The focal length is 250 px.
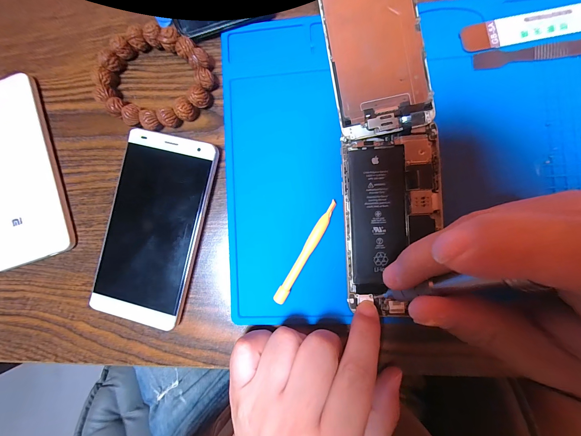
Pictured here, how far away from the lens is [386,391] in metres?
0.16

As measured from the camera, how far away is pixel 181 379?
387mm

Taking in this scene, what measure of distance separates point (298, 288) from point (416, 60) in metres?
0.18

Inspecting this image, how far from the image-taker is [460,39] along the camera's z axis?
0.571 feet

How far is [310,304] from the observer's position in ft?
0.59

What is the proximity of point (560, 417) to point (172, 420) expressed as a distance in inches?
28.71

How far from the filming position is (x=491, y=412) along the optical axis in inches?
13.96

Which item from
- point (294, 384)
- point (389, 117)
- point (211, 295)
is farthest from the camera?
point (211, 295)

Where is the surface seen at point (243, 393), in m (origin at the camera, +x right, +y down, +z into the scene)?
(-0.029, 0.111, 0.155)

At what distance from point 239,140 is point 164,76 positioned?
0.08 meters

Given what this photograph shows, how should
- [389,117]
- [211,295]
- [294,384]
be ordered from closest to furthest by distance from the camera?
[294,384] → [389,117] → [211,295]

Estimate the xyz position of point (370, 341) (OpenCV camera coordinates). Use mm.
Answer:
(48, 74, 147)

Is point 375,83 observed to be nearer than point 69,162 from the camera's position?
Yes

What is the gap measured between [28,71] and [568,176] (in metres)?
0.42

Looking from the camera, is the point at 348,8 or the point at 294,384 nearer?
the point at 294,384

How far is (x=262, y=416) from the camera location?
0.14m

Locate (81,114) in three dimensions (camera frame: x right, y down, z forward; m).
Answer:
(-0.172, -0.085, 0.201)

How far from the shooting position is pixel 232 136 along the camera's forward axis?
0.19 meters

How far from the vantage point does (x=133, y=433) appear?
0.42 metres

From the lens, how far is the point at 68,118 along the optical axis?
0.665 feet

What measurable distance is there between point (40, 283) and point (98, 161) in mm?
111

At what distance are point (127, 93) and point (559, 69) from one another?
0.32 meters

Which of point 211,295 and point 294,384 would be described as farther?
point 211,295
